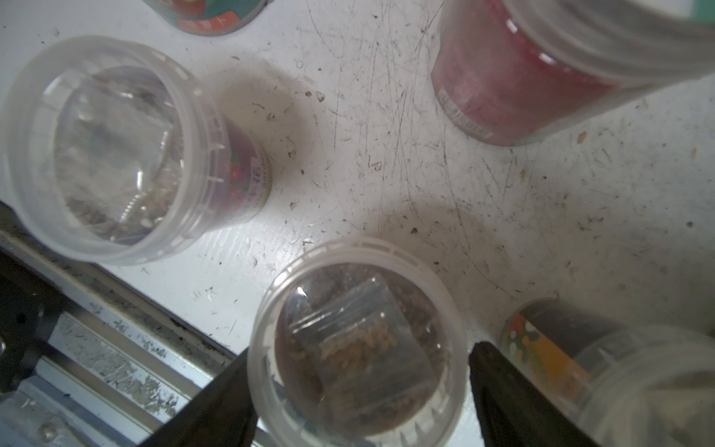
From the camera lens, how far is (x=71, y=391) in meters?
0.152

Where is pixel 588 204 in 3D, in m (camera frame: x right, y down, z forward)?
(0.120, -0.007, 0.133)

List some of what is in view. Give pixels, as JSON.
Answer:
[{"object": "seed container", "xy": [356, 340]}]

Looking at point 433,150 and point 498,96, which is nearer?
point 498,96

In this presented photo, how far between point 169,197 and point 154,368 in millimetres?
131

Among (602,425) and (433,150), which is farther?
(433,150)

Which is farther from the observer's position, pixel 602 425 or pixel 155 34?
pixel 155 34

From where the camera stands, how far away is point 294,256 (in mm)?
144

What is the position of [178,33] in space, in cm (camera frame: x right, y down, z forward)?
(-10.7, -10.0, 14.4)

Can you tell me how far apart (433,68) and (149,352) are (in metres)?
0.226

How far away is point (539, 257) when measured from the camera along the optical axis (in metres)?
0.135

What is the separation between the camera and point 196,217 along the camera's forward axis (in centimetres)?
8.5

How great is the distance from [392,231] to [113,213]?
116mm

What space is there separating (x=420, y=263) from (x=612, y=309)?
104mm

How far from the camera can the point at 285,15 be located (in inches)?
5.51

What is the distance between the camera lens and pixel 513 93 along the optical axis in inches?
3.39

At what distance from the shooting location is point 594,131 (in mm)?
132

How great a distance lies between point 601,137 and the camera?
0.132 metres
